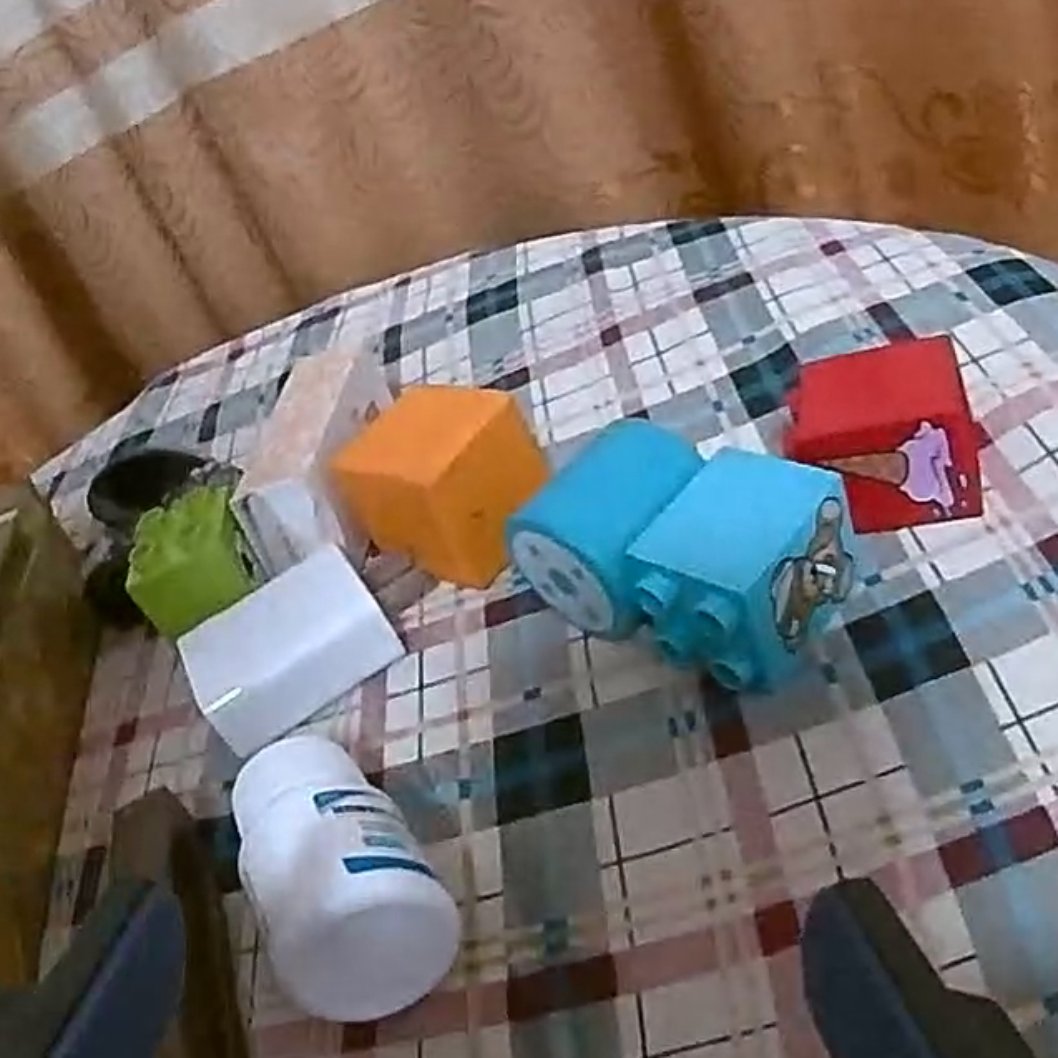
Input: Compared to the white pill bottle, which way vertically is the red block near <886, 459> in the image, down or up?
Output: up
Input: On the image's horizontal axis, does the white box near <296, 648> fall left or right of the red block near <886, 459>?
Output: left
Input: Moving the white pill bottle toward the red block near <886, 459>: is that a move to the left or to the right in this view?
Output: right
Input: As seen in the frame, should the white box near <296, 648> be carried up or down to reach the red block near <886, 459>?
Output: up
